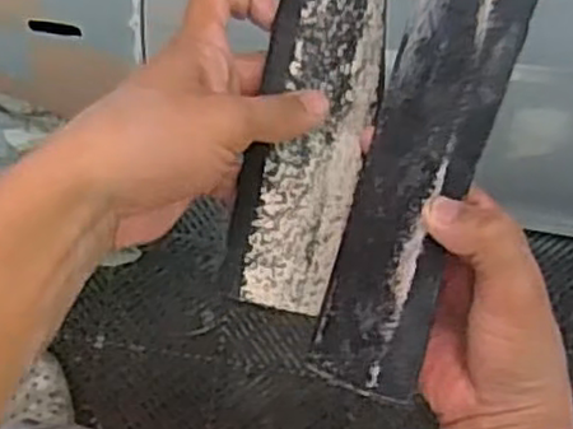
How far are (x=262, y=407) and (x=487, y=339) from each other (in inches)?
43.46

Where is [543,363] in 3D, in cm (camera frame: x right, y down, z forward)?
(11.8, 6.9, 39.5)

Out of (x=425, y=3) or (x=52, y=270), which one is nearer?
(x=52, y=270)

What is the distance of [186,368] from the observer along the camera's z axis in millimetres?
1462

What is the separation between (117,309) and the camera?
1.455 meters

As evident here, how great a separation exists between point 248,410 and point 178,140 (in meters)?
1.153

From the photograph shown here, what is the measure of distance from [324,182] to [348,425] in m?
1.059

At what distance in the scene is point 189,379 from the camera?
146.1cm

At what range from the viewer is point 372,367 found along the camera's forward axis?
405 millimetres

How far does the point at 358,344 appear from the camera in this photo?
41.1 centimetres

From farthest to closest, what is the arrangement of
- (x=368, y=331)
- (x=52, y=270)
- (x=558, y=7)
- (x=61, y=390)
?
(x=61, y=390) → (x=558, y=7) → (x=368, y=331) → (x=52, y=270)

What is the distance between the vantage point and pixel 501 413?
1.347 feet

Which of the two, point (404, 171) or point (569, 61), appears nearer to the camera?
point (404, 171)

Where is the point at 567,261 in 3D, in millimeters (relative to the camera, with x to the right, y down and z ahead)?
(509, 87, 1572)

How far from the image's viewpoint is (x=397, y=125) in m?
0.431

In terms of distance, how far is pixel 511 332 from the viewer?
38.3 centimetres

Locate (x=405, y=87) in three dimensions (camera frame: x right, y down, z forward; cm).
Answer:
(5.8, -6.2, 43.3)

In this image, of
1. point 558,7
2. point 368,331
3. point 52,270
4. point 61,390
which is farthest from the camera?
point 61,390

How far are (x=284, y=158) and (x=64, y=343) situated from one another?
1.106 m

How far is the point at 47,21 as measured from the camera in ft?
2.570

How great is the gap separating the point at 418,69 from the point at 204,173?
0.128 meters

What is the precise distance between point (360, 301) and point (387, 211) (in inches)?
1.76
